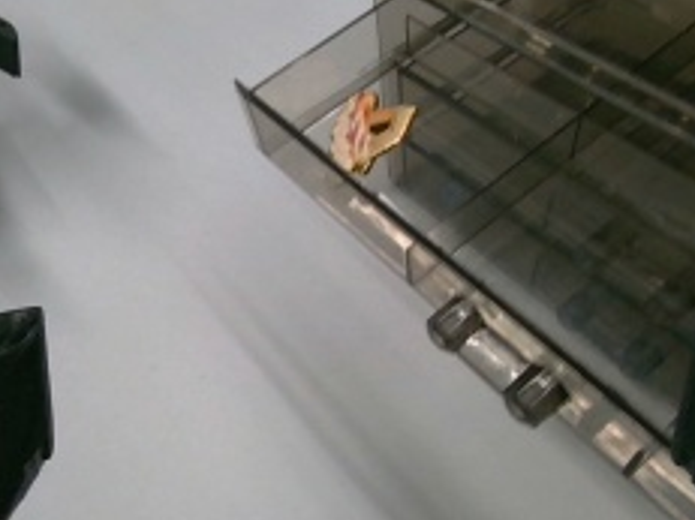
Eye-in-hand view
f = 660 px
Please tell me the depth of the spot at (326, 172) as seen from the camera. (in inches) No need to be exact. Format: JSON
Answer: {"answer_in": 7}
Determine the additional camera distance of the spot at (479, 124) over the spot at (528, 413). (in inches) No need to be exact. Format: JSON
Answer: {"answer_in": 3}
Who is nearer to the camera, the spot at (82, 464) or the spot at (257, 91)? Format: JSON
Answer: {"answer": "spot at (257, 91)"}
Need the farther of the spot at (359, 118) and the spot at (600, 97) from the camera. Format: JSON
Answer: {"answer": "spot at (359, 118)"}
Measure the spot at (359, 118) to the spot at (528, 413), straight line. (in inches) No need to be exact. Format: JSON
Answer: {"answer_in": 4}
